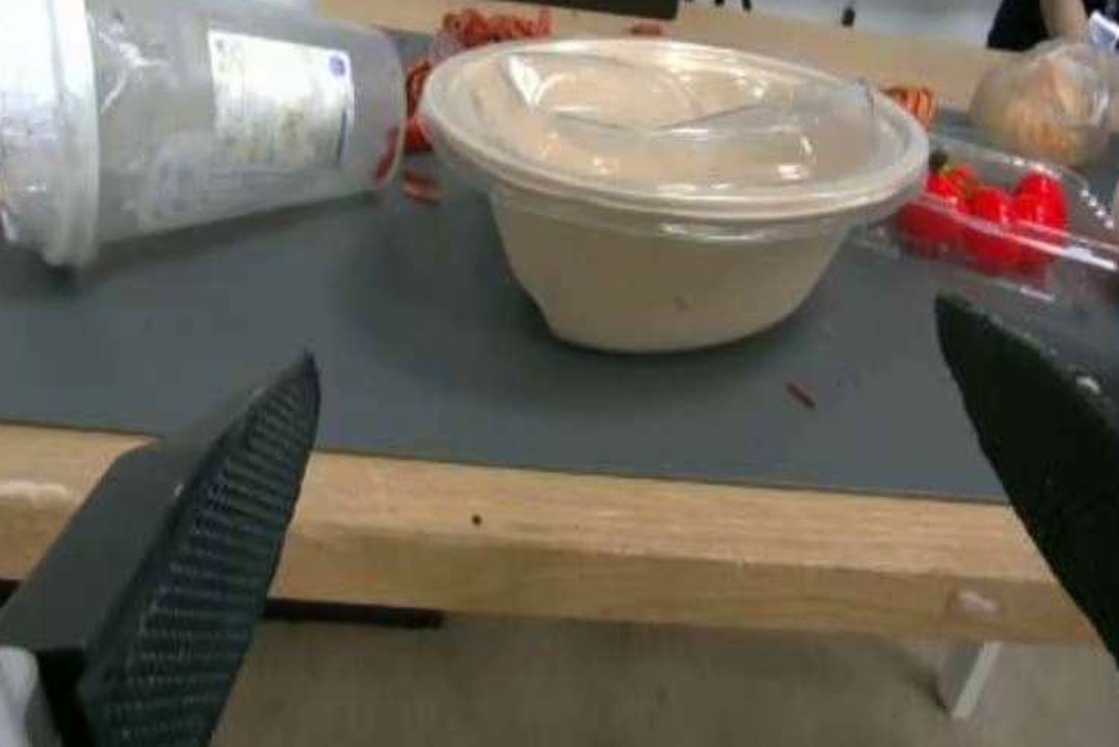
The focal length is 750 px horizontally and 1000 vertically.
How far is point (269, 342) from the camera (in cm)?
26.9
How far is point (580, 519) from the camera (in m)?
0.229
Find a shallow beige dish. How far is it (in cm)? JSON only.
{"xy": [676, 212], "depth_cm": 22.2}
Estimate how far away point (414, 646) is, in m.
1.125
